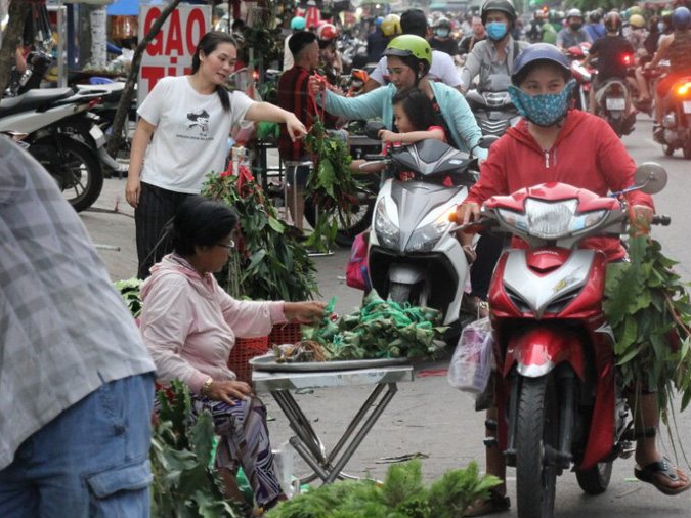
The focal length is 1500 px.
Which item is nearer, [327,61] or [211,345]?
[211,345]

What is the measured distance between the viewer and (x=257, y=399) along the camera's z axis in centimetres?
535

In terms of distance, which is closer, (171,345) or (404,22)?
(171,345)

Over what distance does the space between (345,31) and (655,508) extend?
5033 centimetres

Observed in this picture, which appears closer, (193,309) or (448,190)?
(193,309)

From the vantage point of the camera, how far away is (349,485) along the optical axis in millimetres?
4534

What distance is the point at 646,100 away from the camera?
1088 inches

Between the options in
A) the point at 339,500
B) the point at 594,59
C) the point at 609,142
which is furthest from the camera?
the point at 594,59

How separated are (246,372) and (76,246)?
11.3ft

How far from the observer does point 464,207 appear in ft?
19.9

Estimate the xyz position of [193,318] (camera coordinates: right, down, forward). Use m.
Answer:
(-0.54, 0.21, 5.37)

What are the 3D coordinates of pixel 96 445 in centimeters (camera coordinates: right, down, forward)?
(-55, 41, 328)

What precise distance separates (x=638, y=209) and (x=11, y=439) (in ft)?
10.8

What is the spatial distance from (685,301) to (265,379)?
1748 mm

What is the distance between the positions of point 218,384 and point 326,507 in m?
0.85

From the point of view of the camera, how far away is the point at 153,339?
5276 millimetres

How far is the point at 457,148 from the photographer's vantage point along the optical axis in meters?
9.91

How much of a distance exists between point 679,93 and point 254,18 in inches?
297

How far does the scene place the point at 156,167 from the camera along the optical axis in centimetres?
831

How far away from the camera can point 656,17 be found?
3242 cm

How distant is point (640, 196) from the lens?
604cm

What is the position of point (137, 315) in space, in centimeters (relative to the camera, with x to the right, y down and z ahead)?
(-95, 26, 684)

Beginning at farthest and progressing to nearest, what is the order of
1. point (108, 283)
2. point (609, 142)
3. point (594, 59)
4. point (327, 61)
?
point (594, 59), point (327, 61), point (609, 142), point (108, 283)
